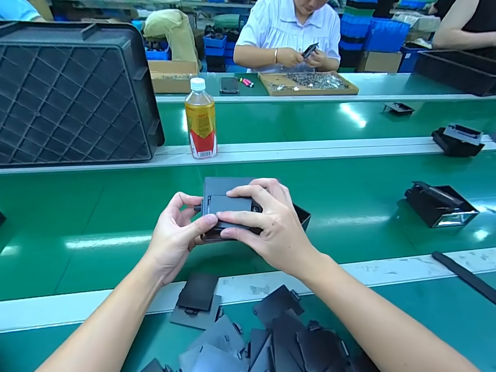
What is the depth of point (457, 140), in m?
0.632
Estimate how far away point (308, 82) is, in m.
1.040
